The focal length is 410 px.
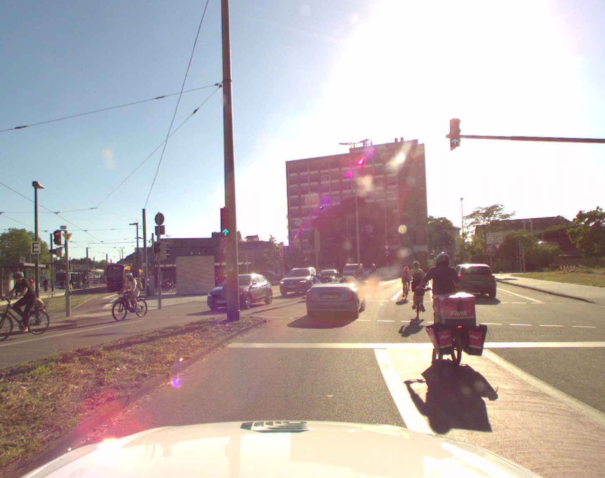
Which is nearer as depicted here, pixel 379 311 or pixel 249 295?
pixel 379 311

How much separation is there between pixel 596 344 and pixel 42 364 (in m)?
10.1

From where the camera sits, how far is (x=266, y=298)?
18.5m

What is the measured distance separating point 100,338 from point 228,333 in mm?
3222

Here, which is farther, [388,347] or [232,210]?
[232,210]

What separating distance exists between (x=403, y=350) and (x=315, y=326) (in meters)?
3.32

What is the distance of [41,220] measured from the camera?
12.5 metres

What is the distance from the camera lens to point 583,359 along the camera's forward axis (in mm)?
7021

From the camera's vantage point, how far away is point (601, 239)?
7876 centimetres

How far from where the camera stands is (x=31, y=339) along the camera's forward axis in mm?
9663

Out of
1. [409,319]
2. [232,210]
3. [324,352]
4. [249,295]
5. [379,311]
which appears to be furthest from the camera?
[249,295]

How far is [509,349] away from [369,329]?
340 cm

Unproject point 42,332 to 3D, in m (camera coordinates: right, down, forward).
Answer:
(-7.55, 2.62, 10.91)

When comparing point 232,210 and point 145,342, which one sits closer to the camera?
point 145,342

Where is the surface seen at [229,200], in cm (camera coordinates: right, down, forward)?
(-215, -108, 1146)

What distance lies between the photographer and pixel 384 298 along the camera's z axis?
20595 millimetres

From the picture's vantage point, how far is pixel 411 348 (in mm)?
7869

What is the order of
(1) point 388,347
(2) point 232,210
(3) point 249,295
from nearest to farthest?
(1) point 388,347, (2) point 232,210, (3) point 249,295

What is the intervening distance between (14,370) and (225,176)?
736cm

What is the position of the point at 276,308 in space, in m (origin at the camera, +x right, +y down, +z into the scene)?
(-1.14, 2.73, 15.93)

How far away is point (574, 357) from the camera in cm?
715

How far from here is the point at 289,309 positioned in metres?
15.5

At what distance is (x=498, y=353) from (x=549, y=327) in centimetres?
411
